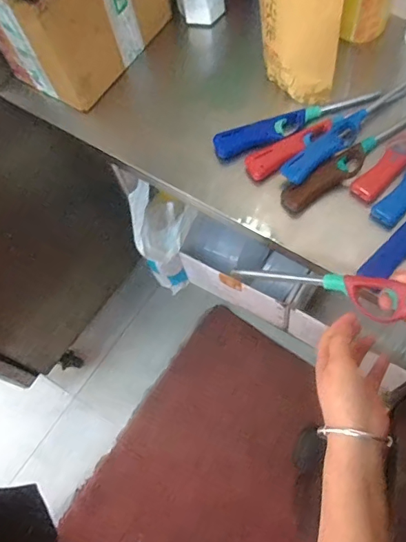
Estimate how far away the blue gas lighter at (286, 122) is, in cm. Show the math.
Endpoints: (213, 151), (380, 95)
Actual size ≈ 24.3 cm
Apparent size = √((380 − 213)² + (151 − 95)²) = 176 px
Focal length ≈ 460 px
Depth = focal length × actual size ÷ apparent size = 460 × 24.3 ÷ 176 = 63.5 cm
